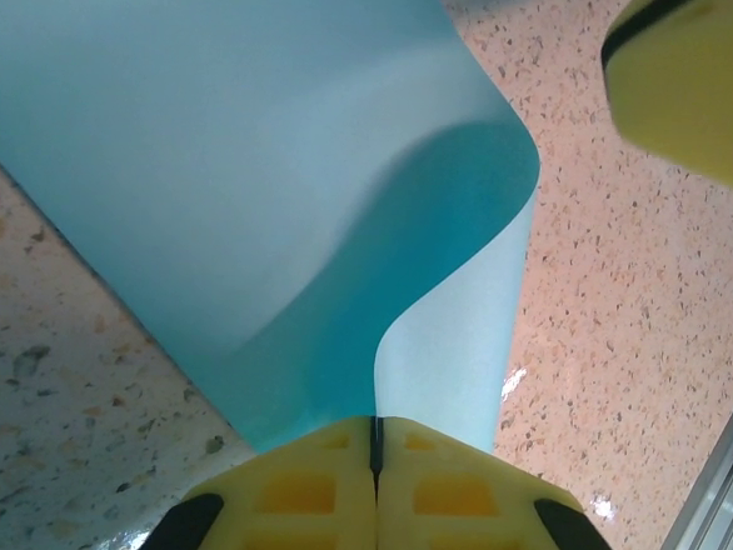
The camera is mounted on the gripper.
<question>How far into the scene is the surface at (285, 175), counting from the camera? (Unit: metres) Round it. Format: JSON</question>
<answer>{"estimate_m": 0.10}</answer>
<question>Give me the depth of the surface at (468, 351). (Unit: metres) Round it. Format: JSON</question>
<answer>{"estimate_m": 0.13}</answer>
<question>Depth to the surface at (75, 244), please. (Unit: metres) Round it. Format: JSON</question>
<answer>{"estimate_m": 0.08}</answer>
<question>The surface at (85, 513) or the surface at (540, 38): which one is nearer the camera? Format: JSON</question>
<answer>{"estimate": "surface at (85, 513)"}</answer>
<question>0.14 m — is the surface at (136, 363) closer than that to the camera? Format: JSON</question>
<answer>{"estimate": true}</answer>
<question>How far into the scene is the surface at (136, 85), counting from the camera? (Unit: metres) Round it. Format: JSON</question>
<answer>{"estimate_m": 0.08}</answer>
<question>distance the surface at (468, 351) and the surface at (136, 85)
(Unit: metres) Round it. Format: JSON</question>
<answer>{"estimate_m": 0.10}</answer>
